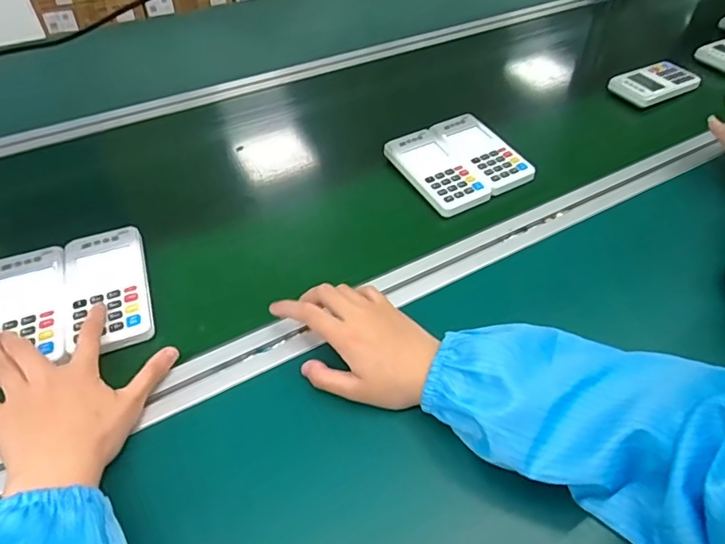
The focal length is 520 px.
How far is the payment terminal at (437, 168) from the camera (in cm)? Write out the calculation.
Endpoints: (403, 136), (471, 208)
Real size ≈ 12.0 cm
Size in the image = √((471 − 403)² + (208 − 136)²) = 99 px
Distance = focal length × real size ÷ size in the image = 520 × 12.0 ÷ 99 = 63.0 cm
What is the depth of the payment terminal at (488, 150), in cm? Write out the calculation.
Endpoints: (451, 118), (517, 186)
Real size ≈ 12.1 cm
Size in the image = √((517 − 451)² + (186 − 118)²) = 95 px
Distance = focal length × real size ÷ size in the image = 520 × 12.1 ÷ 95 = 66.2 cm
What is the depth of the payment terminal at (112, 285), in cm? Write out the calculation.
Endpoints: (109, 231), (109, 352)
Real size ≈ 11.4 cm
Size in the image = 352 − 231 = 121 px
Distance = focal length × real size ÷ size in the image = 520 × 11.4 ÷ 121 = 49.0 cm
